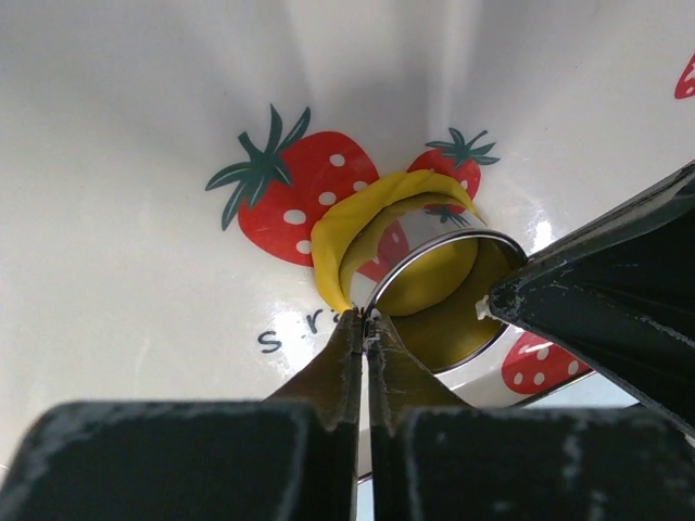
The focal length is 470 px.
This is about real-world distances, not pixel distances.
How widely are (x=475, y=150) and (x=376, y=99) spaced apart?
42 millimetres

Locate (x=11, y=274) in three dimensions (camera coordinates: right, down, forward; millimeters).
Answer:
(-93, 4, 133)

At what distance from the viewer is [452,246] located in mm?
159

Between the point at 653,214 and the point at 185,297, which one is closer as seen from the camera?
the point at 653,214

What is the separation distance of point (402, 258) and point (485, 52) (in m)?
0.068

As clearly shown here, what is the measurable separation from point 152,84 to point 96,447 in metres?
0.105

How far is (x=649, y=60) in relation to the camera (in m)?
0.159

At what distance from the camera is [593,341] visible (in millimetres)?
134

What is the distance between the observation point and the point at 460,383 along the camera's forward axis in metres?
0.237

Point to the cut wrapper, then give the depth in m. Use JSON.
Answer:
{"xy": [430, 284], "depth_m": 0.166}

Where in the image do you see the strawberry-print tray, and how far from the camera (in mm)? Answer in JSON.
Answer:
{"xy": [71, 163], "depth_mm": 122}

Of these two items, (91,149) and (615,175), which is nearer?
(91,149)

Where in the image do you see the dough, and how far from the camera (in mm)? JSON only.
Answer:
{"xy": [342, 233], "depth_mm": 156}

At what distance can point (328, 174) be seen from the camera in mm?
146

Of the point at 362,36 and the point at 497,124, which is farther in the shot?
the point at 497,124

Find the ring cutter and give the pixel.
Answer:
(441, 240)

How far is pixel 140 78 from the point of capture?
11.6 cm

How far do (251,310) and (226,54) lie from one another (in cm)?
8.5

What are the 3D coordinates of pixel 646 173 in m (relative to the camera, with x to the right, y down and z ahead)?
(0.128, -0.038, 0.192)

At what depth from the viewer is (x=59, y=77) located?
11.0 cm

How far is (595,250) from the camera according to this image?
11.9 cm
